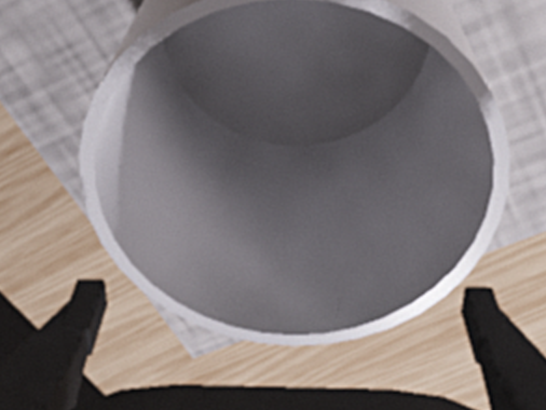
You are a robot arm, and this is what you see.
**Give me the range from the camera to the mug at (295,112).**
9.7 in.

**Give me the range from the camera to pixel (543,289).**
11.4 in.

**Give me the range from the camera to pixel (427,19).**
5.5 in.

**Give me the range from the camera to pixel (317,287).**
7.7 in.

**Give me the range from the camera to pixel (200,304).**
7.2 in.

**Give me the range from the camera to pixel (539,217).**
10.7 in.

